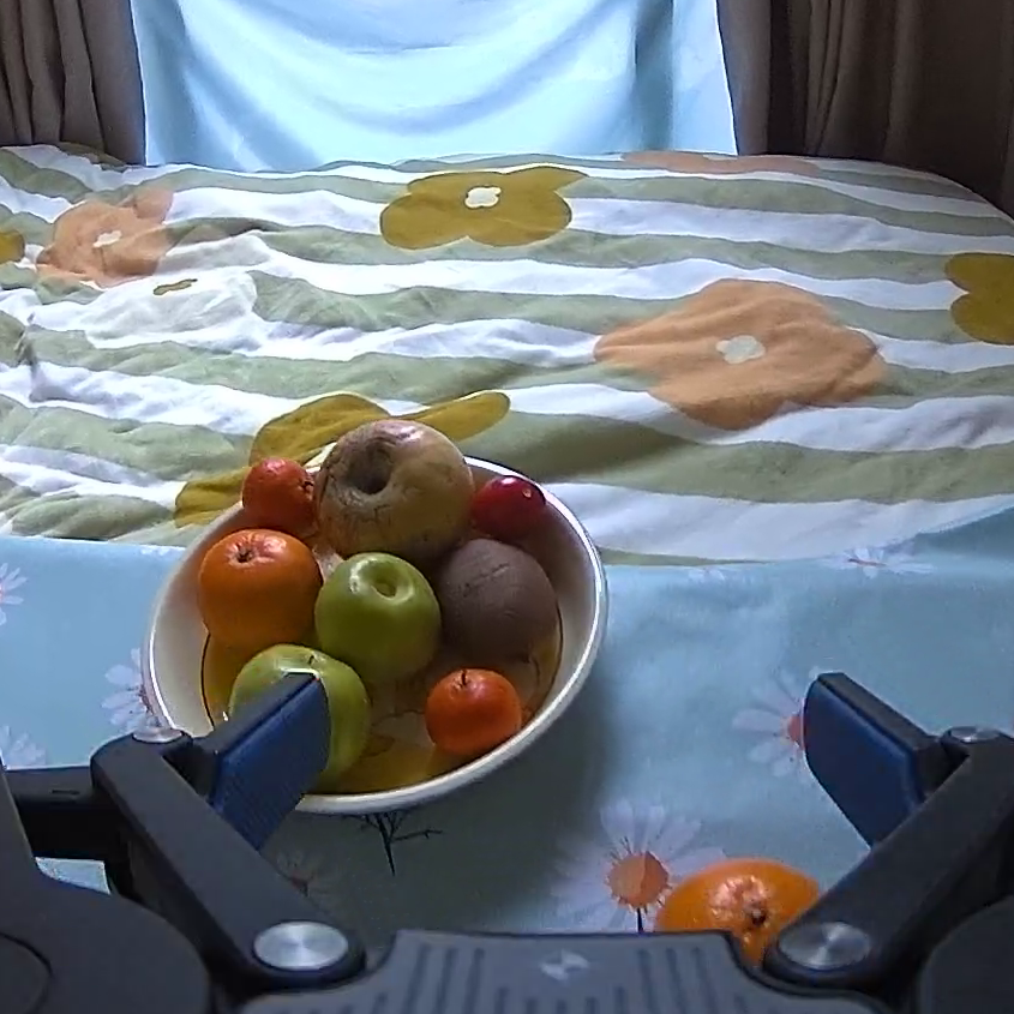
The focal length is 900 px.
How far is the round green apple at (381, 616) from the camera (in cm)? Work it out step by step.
Actual span ≈ 5.2 cm
Endpoints: (326, 578), (435, 653)
Apparent span = √((435 − 326)² + (653 − 578)²) = 132 px
Depth = focal length × actual span / apparent span = 900 × 5.2 / 132 = 35.5 cm
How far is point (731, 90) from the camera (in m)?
1.42
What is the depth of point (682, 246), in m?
1.05
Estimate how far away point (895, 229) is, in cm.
109.4
